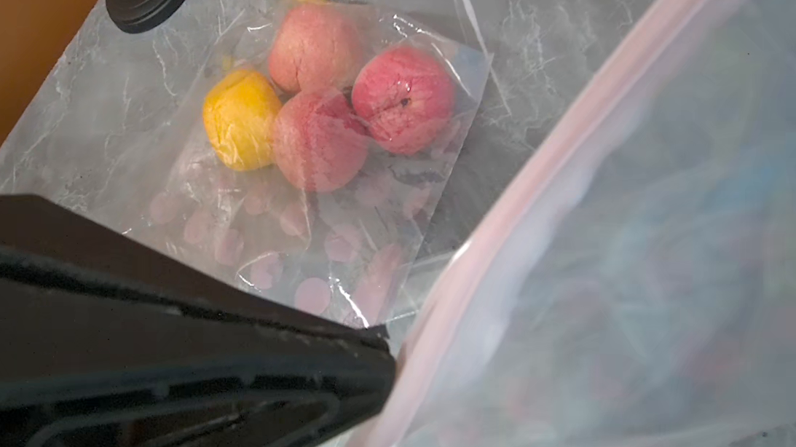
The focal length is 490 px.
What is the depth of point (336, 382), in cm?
9.3
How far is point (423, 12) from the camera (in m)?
0.37
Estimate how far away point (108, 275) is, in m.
0.08
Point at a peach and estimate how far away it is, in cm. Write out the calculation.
Pixel: (403, 89)
Edges: (369, 62), (439, 132)
Apparent size = sqrt((439 - 369)^2 + (132 - 62)^2) = 99 px
Real size ≈ 5.8 cm
Distance from the camera = focal length * real size / apparent size = 490 * 5.8 / 99 = 28.7 cm
